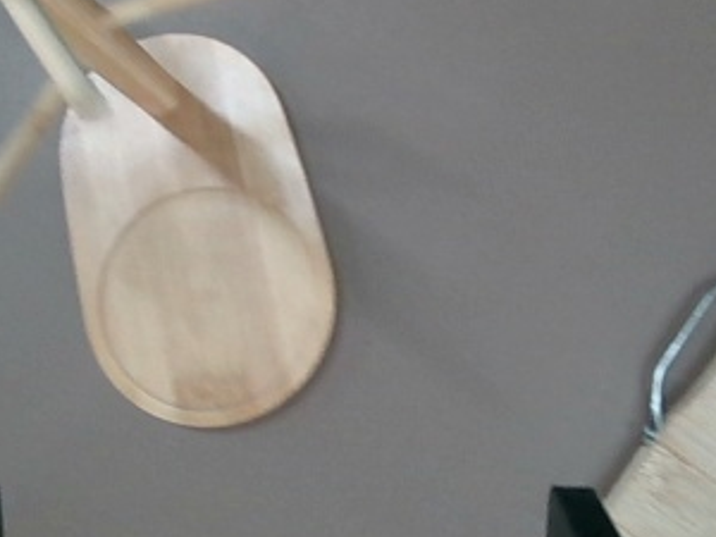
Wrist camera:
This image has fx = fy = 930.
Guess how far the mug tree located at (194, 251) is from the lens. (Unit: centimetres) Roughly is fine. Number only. 50
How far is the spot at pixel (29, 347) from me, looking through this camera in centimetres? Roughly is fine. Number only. 52
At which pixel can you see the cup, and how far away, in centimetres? Not found.
